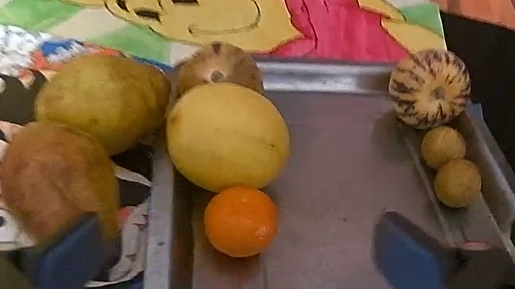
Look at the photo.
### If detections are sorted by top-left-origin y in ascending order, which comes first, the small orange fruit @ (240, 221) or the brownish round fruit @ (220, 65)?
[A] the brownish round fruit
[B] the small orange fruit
[A] the brownish round fruit

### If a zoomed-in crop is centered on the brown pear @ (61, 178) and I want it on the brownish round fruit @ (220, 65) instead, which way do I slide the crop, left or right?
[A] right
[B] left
[A] right

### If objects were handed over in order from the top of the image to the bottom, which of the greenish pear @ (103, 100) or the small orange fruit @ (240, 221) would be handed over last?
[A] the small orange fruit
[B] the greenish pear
[A] the small orange fruit

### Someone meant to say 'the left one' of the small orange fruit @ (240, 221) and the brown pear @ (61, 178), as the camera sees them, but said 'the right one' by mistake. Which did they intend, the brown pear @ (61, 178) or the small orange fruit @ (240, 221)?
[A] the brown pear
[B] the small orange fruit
[A] the brown pear

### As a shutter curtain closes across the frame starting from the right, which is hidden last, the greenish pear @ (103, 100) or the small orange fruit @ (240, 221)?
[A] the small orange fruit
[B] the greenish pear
[B] the greenish pear

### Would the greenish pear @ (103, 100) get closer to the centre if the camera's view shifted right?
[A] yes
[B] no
[B] no

